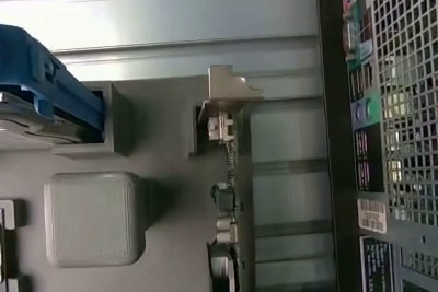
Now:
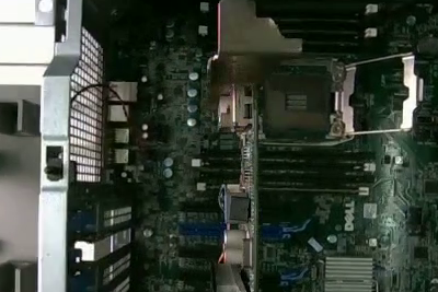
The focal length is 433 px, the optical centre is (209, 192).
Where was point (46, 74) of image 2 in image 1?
out of view
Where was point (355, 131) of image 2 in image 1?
out of view
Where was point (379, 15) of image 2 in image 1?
out of view
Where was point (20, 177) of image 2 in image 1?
[204, 218]
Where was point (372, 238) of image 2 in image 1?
out of view
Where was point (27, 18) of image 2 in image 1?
out of view
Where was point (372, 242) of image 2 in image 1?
out of view
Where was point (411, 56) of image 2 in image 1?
out of view
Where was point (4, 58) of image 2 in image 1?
[162, 39]
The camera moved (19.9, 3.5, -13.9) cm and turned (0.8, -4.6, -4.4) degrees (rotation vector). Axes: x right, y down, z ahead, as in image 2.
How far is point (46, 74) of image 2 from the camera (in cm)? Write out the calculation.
Same point in image 1: out of view, so can't triangulate
Depth ≈ 24.4 cm
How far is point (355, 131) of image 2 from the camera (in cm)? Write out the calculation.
Same point in image 1: out of view, so can't triangulate
Depth ≈ 36.5 cm
